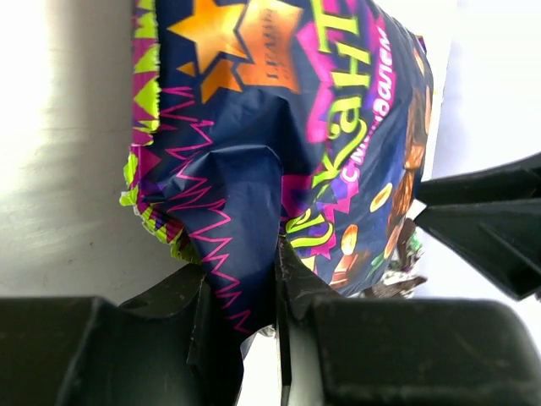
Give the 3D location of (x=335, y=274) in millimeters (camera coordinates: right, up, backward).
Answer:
(36, -35, -170)

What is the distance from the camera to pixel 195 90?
9.2 centimetres

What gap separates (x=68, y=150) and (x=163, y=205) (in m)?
0.036

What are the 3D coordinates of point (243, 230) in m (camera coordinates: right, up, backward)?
(-0.006, -0.007, -0.102)

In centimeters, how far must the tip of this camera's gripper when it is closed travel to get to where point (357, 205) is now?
5.2

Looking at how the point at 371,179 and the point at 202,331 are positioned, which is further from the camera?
the point at 371,179

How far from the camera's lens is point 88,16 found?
3.90 inches

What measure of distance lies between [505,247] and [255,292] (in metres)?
0.179

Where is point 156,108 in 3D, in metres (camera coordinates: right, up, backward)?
(-0.029, 0.026, -0.089)

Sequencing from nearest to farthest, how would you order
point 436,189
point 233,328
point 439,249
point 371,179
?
point 233,328
point 371,179
point 436,189
point 439,249

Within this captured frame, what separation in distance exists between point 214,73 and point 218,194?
0.034 meters

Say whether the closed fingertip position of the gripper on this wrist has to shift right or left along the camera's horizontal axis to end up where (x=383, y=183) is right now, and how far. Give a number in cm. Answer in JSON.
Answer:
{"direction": "right", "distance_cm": 6.3}

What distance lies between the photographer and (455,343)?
1.24 inches

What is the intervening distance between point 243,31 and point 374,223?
0.387ft

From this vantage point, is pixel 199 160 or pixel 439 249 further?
pixel 439 249

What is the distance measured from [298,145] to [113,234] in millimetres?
73

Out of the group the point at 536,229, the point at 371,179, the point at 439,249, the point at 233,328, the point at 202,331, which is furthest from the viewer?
the point at 439,249

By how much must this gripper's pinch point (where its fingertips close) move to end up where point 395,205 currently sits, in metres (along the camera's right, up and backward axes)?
(0.077, 0.017, -0.031)

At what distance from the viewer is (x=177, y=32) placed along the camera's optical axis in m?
0.087

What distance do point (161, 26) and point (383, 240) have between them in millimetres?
155

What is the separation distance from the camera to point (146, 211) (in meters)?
0.099

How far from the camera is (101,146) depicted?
11.0 centimetres

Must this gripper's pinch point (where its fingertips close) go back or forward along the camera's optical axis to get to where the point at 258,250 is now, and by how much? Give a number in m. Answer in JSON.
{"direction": "back", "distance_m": 0.043}

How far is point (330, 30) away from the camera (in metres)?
0.113

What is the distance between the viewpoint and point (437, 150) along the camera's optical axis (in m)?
0.546

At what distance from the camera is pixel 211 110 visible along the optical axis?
94 mm

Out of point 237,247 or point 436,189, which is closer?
point 237,247
